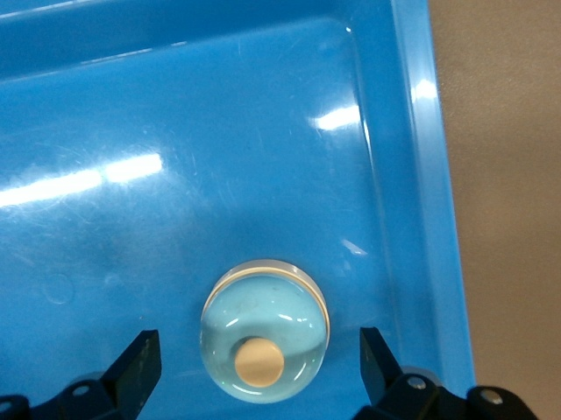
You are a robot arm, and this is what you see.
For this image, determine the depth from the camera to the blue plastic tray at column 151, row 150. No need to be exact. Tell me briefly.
Somewhere near 17 centimetres.
